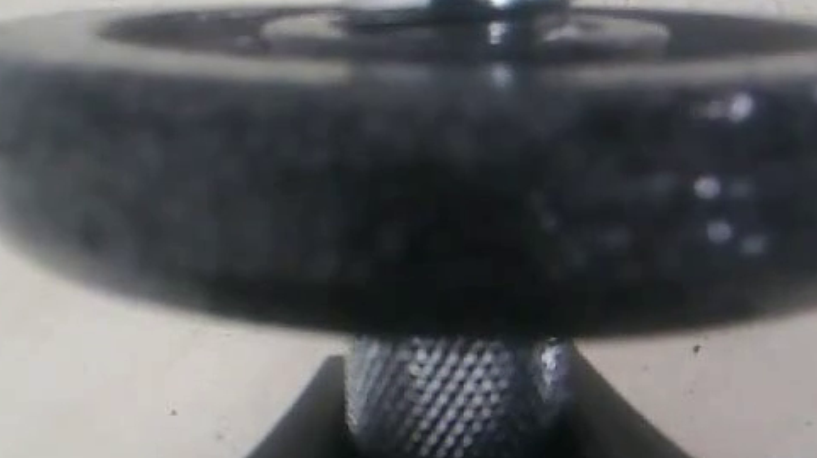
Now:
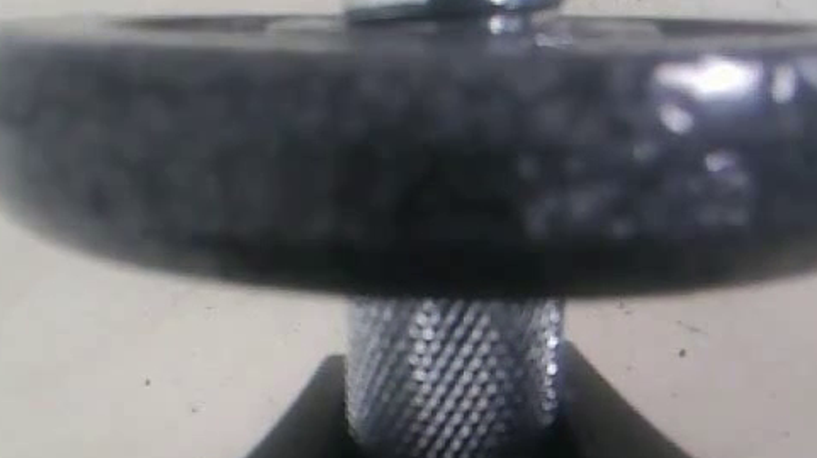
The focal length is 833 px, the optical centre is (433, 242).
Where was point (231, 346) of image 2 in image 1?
[246, 372]
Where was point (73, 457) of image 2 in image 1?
out of view
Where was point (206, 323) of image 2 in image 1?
[219, 350]
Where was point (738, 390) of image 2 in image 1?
[753, 384]
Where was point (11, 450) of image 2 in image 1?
out of view
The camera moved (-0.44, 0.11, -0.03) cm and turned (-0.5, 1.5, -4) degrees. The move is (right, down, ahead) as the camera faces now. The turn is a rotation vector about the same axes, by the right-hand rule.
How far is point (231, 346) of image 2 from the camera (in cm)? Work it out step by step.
In image 1: (246, 372)
Lens distortion: small
Corrected for the turn = (246, 372) rotated by (0.5, -1.5, 4) degrees = (215, 351)
Disparity in x = 215 − 231 = -16 px
Pixels from centre = 215 − 433 = -218 px
Depth = (focal length × move right − pixels from centre × move ahead) ÷ disparity = (833 × (-0.44) − (-218) × (-0.03)) ÷ (-16) = (-366.52 − 6.54) ÷ (-16) = -373.06 ÷ (-16) = 23.3 cm
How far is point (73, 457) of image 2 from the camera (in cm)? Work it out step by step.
In image 1: out of view, so can't triangulate
Estimated depth ≈ 23.8 cm
